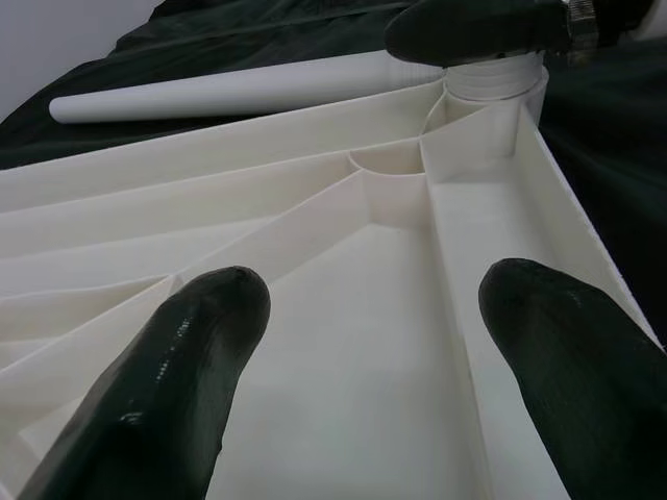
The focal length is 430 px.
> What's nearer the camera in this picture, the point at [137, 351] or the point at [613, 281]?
The point at [137, 351]
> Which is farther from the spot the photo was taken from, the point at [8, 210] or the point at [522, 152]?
The point at [8, 210]
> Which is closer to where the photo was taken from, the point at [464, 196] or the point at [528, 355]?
The point at [528, 355]
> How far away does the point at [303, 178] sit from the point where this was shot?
9.2 inches
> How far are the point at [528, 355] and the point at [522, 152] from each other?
6.1 inches
